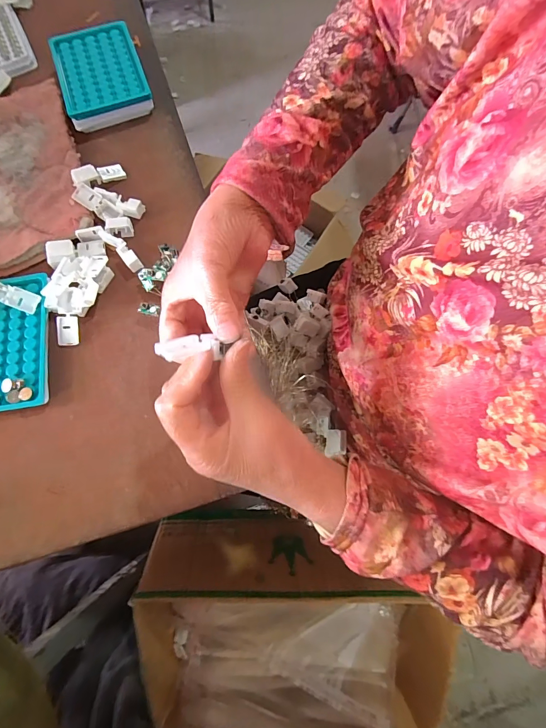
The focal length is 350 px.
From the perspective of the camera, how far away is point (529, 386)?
0.613ft

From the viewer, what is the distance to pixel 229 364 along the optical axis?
20.3 centimetres

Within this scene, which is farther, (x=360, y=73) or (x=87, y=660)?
(x=87, y=660)

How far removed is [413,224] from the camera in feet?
0.793

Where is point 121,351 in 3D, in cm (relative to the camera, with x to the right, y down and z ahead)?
(-14.8, -1.5, 31.7)

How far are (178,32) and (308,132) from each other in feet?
5.675

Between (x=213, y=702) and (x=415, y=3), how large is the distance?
0.907 metres

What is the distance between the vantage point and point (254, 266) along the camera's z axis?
0.265 metres

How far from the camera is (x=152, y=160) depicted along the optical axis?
0.371 meters

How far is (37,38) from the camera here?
417mm

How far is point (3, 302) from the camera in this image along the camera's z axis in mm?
305

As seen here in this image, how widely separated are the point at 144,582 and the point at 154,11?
2.048 m

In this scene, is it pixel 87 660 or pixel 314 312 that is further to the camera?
pixel 87 660

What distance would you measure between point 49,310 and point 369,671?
30.35 inches

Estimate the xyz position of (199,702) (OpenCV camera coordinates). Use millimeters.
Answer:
(-133, 559, 603)

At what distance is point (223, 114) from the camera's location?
1.323 metres

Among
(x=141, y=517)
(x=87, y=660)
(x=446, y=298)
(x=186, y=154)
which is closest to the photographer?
(x=446, y=298)

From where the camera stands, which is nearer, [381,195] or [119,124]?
[381,195]

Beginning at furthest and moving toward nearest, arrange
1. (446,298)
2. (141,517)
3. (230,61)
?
(230,61) > (141,517) > (446,298)

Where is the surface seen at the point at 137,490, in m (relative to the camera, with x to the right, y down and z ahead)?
(-0.119, 0.105, 0.292)

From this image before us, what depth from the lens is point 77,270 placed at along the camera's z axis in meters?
0.322

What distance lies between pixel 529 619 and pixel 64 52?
673mm

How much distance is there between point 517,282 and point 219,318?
5.97 inches
